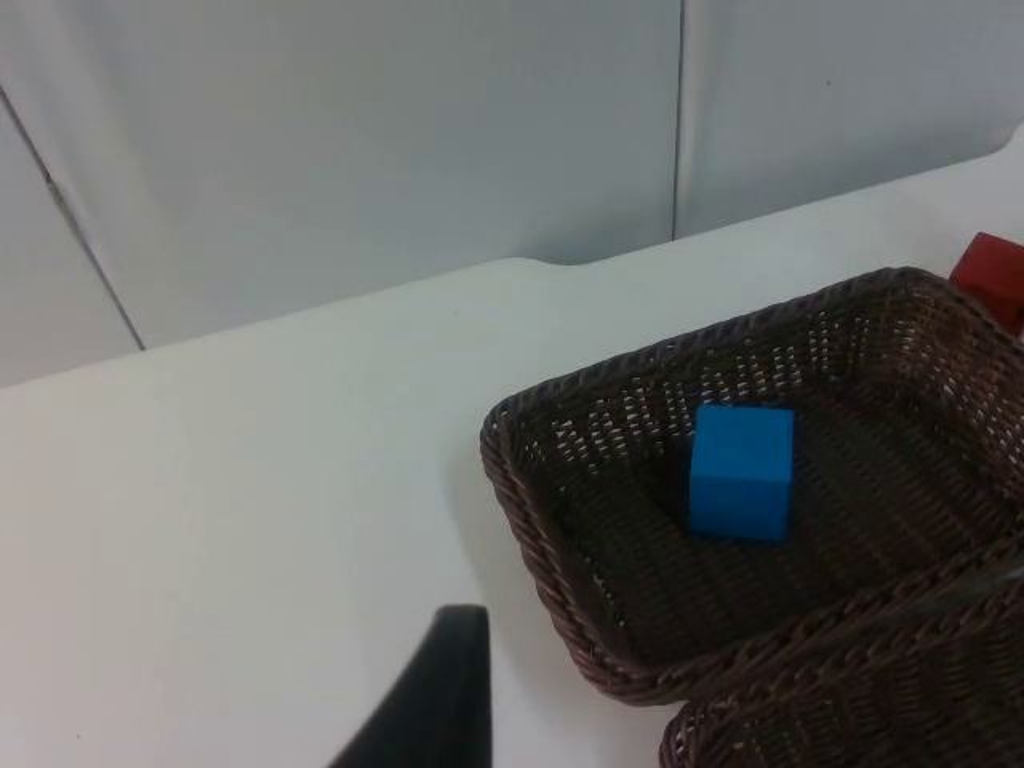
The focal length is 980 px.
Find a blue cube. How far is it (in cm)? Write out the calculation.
Pixel: (741, 464)
Endpoints: (735, 536), (747, 407)
Size in pixels = √((747 − 735)² + (536 − 407)²) = 130 px
Actual size ≈ 6.8 cm
Depth = focal length × actual size ÷ size in pixels = 980 × 6.8 ÷ 130 = 51.3 cm
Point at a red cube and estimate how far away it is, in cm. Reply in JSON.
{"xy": [989, 268], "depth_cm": 59.8}
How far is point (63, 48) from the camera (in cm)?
52.7
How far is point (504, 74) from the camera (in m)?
0.61
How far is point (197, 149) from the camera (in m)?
0.59
